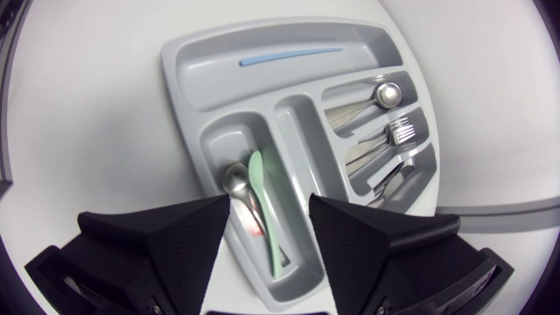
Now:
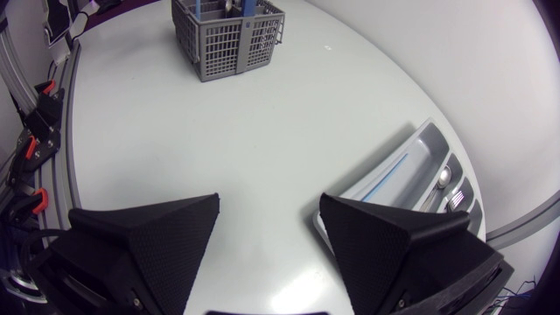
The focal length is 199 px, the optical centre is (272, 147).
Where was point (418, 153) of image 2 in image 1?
[360, 57]
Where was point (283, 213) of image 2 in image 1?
[146, 50]
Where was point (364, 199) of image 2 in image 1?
[251, 58]
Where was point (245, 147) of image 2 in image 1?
out of view
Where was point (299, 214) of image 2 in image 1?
[161, 54]
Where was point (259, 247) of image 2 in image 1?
[109, 81]
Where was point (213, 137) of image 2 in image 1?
out of view
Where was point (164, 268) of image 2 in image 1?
on the gripper
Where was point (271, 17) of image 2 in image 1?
out of view
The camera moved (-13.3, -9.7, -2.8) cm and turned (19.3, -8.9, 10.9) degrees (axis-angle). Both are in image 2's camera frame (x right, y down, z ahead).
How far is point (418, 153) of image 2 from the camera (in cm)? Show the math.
Same point in image 1: (360, 57)
Lens distortion: too large to triangulate
Depth: about 34.2 cm
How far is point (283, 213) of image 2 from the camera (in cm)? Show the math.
Same point in image 1: (146, 50)
Lens distortion: too large to triangulate
Depth: about 23.6 cm
